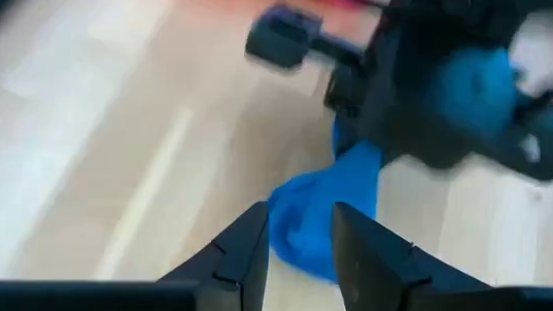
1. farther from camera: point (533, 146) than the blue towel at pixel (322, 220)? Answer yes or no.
no
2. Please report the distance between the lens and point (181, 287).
35 mm
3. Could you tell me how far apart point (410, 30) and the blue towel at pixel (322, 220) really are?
119 mm
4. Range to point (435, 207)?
268 mm
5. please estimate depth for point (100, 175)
219 mm
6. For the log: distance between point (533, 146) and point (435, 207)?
143 mm
